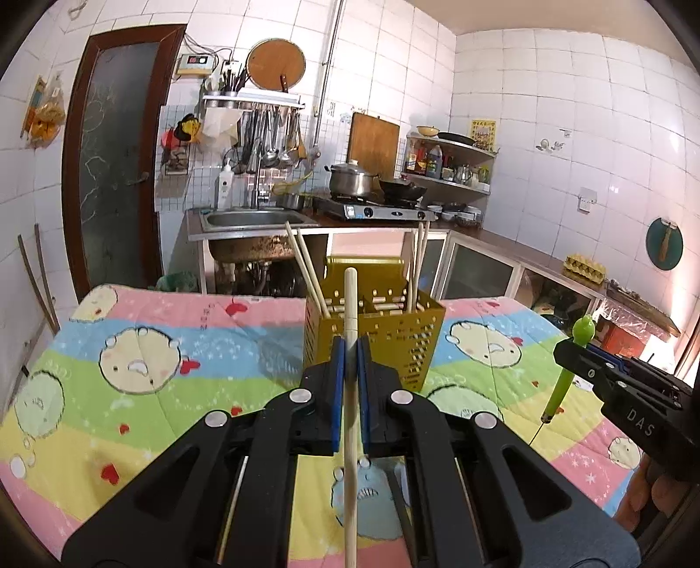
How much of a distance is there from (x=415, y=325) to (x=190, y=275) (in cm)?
139.8

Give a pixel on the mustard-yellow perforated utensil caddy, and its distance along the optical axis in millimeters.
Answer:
[393, 345], 293 millimeters

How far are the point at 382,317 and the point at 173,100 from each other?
154.2 centimetres

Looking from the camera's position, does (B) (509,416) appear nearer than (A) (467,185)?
Yes

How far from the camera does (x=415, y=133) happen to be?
1892 mm

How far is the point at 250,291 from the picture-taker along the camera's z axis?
4.810 feet

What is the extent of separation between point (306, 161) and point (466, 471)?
5.499ft

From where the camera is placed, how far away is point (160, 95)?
0.91 meters

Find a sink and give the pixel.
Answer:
(253, 219)

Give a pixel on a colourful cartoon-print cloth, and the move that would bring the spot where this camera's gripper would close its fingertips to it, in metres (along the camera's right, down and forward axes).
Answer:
[131, 372], offset (-0.293, 0.091, 0.127)

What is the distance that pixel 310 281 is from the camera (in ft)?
0.98

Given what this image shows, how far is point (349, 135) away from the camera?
65.06 inches

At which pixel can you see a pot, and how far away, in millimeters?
[354, 184], 1382 millimeters

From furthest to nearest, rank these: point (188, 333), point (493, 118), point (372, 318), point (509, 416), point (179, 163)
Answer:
point (493, 118), point (179, 163), point (188, 333), point (509, 416), point (372, 318)

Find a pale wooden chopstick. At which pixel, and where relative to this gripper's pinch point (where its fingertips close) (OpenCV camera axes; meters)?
[350,393], offset (0.000, 0.014, -0.023)

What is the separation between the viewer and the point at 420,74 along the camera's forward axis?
1.74 metres

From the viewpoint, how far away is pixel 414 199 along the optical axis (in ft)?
5.39

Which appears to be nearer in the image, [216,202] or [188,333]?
[188,333]

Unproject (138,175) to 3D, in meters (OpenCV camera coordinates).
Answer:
(-1.130, -0.549, 1.043)

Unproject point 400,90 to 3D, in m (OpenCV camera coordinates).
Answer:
(0.391, -1.462, 1.707)

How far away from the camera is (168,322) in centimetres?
37.6

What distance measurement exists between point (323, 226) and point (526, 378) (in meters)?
1.01
